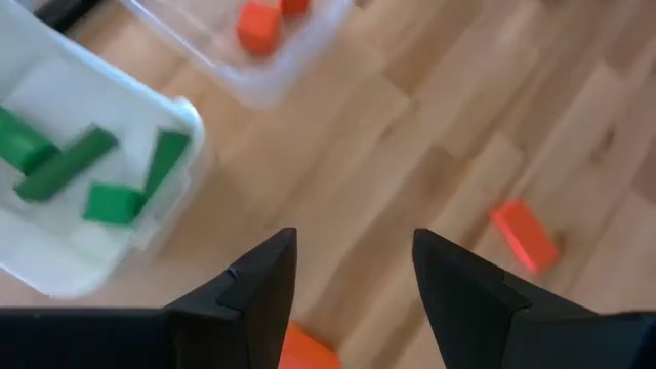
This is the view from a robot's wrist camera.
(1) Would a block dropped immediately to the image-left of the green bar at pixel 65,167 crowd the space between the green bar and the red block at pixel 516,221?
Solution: no
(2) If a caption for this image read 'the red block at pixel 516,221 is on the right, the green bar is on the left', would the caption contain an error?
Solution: no
